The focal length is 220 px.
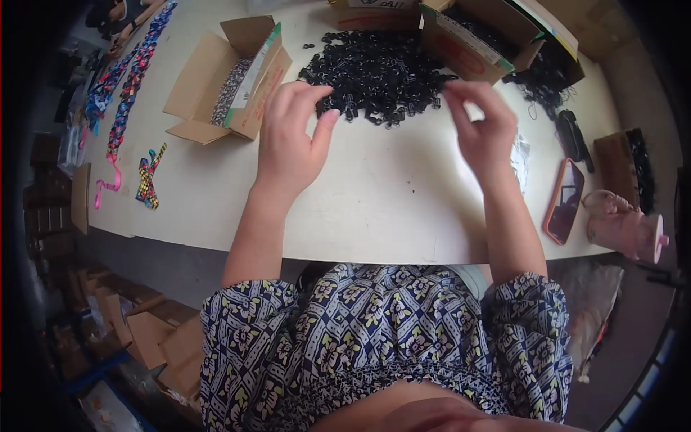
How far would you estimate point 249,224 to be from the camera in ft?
0.791

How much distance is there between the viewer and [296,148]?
19.4 cm

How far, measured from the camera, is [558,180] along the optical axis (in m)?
0.285

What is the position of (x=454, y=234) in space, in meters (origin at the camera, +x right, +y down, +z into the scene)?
(0.155, 0.026, 0.322)

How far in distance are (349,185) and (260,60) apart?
0.236 m

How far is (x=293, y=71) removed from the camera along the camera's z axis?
0.324 meters

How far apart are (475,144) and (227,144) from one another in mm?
396

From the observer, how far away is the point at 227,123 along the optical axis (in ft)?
0.778

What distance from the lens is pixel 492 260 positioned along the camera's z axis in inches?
11.25

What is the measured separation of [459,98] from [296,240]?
11.76 inches

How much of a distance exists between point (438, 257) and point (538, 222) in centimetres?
20.8

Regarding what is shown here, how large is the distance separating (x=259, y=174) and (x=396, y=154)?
20.0 cm

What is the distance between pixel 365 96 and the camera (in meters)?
0.304

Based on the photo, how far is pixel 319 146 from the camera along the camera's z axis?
0.215 m

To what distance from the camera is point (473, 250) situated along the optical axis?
31.8 cm

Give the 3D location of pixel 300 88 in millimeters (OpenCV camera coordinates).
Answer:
(-54, -128, 188)

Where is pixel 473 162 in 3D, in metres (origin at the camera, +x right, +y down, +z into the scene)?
(0.126, -0.058, 0.207)
